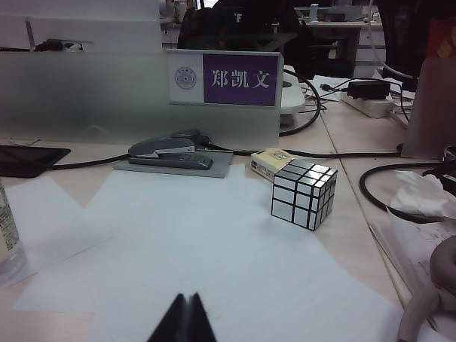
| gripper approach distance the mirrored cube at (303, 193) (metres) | 0.254 |
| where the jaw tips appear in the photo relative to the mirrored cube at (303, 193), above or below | below |
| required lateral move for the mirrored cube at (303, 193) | right |
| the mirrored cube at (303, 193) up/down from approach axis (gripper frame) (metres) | 0.148 down |
